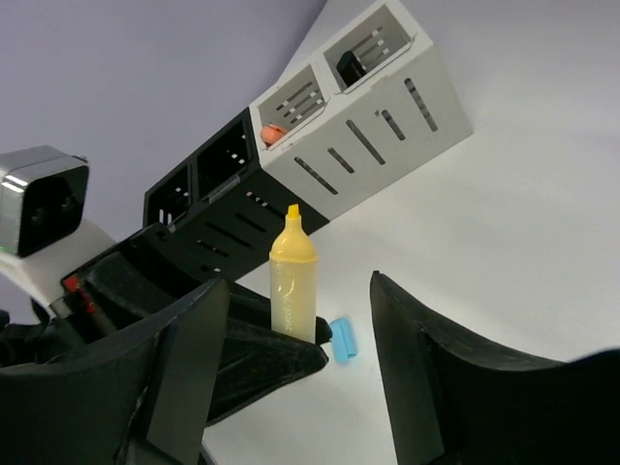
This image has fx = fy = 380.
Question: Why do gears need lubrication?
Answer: Lubrication reduces friction and wear between the teeth and helps carry away heat.

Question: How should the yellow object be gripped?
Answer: Grip it gently around its straight lower body, keeping it upright and avoiding the narrow tip.

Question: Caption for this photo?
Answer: Gripper with yellow bottle-shaped object near bins

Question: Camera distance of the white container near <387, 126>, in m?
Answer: From the lens, the white container near <387, 126> is about 0.370 m away.

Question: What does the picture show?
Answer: A yellow bottle-shaped object with a pointed tip stands upright by a black robot gripper, with black and white slotted bins and a small blue item on a white surface behind it.

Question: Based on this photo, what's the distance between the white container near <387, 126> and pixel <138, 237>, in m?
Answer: The Euclidean distance from the white container near <387, 126> to pixel <138, 237> measures 0.258 m.

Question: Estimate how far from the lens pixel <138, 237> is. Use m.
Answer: The distance between the lens and pixel <138, 237> is 0.204 m.

